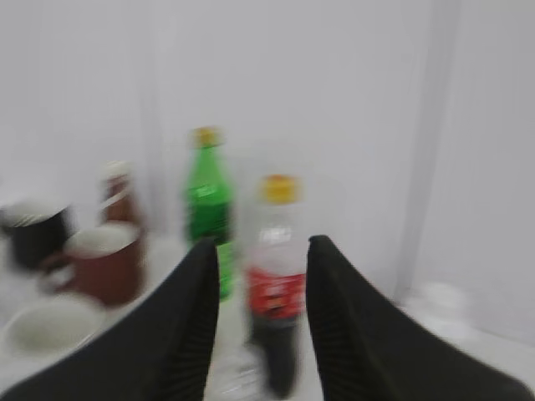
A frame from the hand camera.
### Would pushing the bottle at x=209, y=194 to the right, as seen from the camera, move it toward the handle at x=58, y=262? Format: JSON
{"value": "no"}

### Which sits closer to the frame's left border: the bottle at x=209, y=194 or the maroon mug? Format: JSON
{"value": "the maroon mug"}

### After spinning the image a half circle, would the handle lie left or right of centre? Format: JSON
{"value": "right"}

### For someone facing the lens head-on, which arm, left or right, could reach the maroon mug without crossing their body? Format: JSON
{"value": "right"}

